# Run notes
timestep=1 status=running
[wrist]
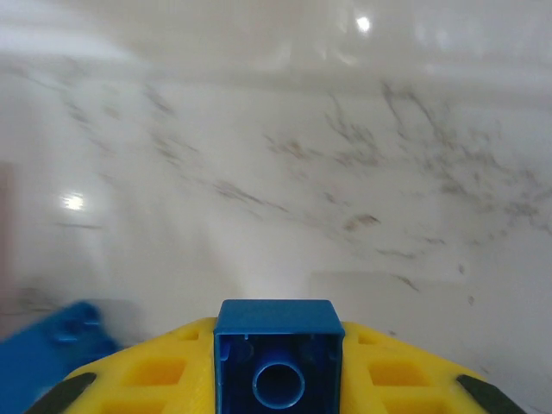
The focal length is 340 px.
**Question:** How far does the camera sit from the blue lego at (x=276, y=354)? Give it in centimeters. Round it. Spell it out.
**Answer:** eight centimetres

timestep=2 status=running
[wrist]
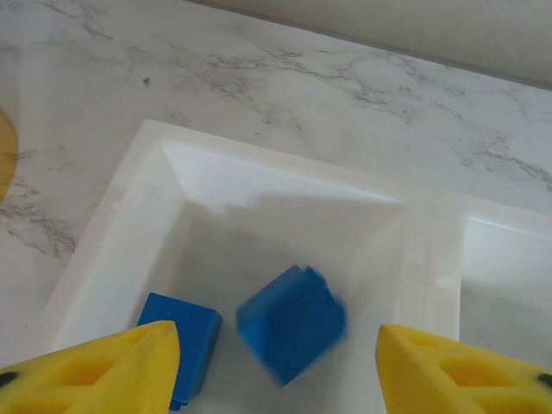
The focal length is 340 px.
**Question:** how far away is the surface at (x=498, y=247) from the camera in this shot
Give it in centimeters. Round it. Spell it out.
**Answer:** fourteen centimetres

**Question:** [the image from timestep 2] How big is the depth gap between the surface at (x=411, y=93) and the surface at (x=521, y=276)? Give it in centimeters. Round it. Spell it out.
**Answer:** ten centimetres

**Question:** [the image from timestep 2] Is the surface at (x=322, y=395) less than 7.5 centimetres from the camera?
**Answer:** no

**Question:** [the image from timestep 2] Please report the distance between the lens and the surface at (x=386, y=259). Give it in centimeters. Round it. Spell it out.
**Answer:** thirteen centimetres

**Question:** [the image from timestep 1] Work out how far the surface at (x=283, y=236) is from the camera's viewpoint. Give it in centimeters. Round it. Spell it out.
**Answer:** fifteen centimetres

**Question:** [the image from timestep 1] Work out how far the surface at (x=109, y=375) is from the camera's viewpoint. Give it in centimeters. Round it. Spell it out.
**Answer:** six centimetres

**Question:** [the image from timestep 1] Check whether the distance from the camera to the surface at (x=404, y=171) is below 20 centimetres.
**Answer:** yes

